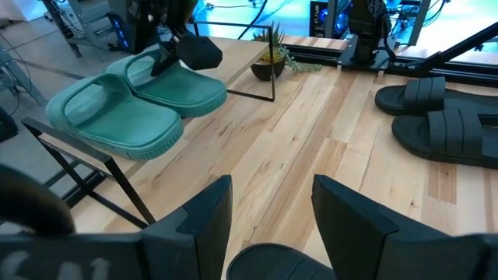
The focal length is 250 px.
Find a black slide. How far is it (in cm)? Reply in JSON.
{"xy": [445, 136], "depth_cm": 41.7}
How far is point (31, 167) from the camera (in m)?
1.821
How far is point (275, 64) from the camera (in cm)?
67.2
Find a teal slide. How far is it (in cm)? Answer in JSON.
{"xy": [130, 127], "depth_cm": 32.3}
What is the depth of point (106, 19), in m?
3.119
